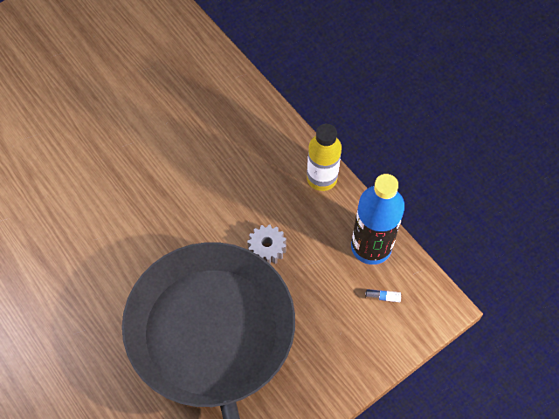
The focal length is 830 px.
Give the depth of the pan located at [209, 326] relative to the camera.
About 118.2 centimeters
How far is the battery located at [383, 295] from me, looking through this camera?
About 119.4 centimeters
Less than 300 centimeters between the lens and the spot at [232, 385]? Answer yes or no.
Yes
